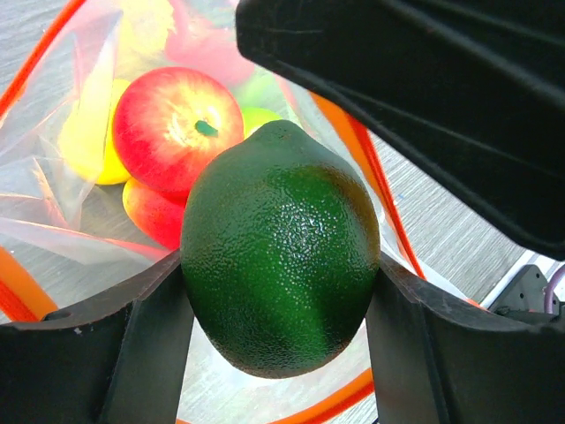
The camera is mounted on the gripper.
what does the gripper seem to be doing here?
moving fruit into or out of a bag

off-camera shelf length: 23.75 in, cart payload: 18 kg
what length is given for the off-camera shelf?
23.75 in

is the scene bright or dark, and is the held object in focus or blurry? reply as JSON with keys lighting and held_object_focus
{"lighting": "bright", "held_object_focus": "in focus"}

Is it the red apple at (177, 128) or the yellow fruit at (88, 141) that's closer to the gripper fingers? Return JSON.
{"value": "red apple"}

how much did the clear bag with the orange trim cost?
can't tell from the photo

